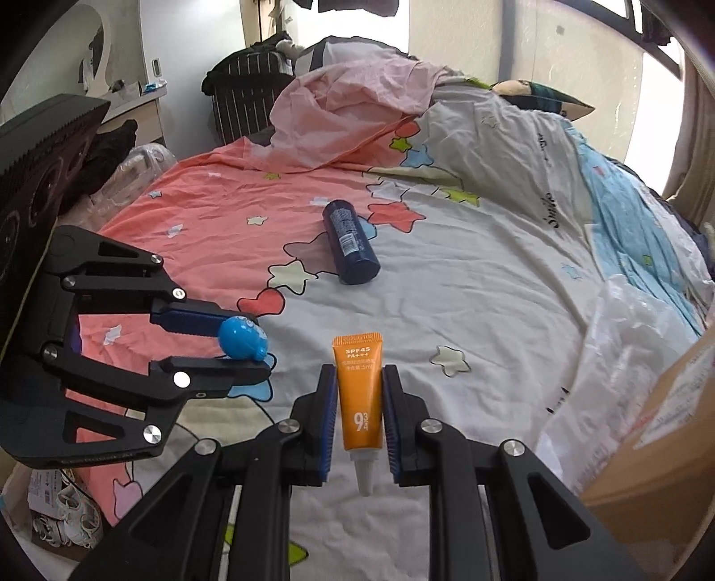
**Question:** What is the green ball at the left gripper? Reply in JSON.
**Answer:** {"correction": "The ball at the left gripper is blue, not green.", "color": "blue"}

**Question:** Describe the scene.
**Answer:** A bed with a pink and pale sheet patterned with stars and hearts fills most of the view, with bundled bedding at the far end. A gripper in front holds a small tube, and another gripper on the left has a blue ball between its fingers. A dark cylindrical container lies on the bed, and windows are in the background.

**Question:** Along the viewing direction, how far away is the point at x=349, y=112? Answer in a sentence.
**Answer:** From the viewpoint of this photo, the point at x=349, y=112 is 17.2 inches away.

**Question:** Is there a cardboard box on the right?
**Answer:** Yes, part of a brown cardboard box is visible at the right edge.

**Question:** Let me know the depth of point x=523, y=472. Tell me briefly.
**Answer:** The picture puts point x=523, y=472 at a depth of 2.1 inches.

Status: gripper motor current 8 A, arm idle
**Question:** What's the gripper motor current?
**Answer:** It's 8 A.

